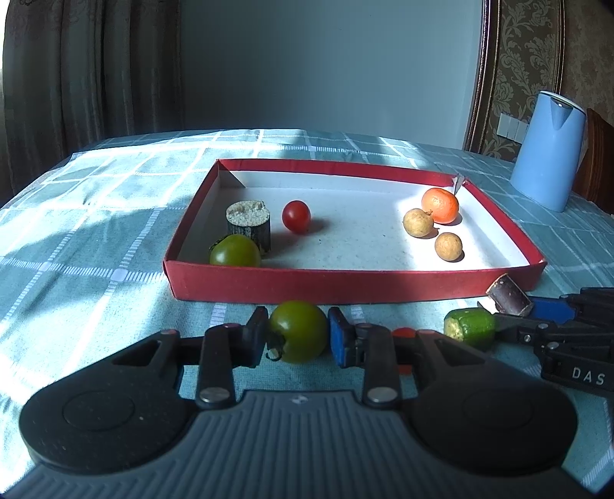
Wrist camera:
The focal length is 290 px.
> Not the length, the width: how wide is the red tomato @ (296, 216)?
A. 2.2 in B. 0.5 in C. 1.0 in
C. 1.0 in
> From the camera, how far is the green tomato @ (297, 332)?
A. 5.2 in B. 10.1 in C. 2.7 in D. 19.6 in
A. 5.2 in
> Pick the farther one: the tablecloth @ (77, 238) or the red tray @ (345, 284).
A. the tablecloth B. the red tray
A. the tablecloth
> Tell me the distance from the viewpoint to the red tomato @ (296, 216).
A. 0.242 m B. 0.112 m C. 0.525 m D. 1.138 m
A. 0.242 m
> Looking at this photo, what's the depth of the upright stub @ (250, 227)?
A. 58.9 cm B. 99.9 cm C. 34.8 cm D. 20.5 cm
D. 20.5 cm
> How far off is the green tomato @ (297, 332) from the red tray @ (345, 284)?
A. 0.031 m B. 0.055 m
B. 0.055 m
